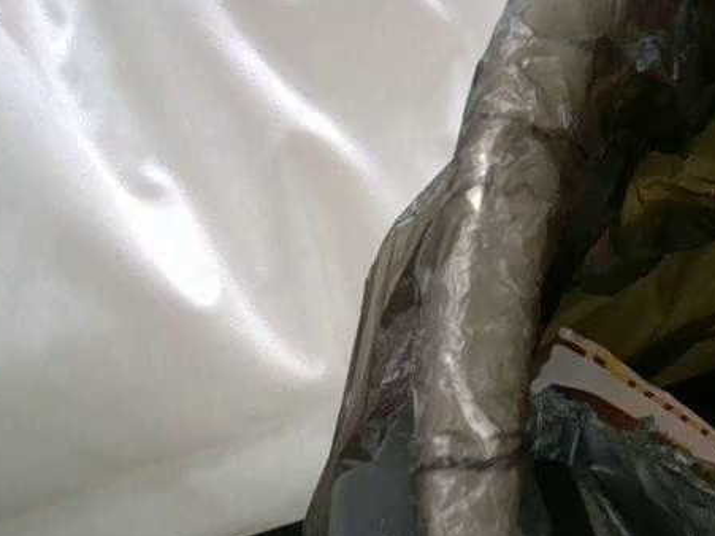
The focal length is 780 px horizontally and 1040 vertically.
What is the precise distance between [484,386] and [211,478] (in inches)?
7.49

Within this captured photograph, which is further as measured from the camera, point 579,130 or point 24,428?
point 24,428

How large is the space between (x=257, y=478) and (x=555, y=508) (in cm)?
18.4

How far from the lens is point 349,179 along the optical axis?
0.874 ft

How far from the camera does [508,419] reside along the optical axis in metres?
0.105

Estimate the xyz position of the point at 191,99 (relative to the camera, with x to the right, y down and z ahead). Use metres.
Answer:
(-0.052, -0.040, 0.253)

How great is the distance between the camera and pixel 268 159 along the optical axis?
0.259m

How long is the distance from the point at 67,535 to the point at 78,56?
12.1 cm

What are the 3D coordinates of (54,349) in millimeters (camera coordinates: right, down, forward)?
(-88, 18, 227)

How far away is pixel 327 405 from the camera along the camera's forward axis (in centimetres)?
27.5

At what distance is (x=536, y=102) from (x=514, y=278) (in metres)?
0.022

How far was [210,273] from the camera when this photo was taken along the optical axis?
0.252 m

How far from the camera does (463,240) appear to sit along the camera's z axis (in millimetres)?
114

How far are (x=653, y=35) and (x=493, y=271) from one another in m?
0.050

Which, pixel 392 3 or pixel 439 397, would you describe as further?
pixel 392 3

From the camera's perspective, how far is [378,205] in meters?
0.272

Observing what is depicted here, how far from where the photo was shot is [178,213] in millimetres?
251

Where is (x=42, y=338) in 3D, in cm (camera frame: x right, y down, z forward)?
(-9.0, 1.5, 22.4)

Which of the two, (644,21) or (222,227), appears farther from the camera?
(222,227)

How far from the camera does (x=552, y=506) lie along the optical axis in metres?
0.115

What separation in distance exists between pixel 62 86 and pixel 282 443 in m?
0.113
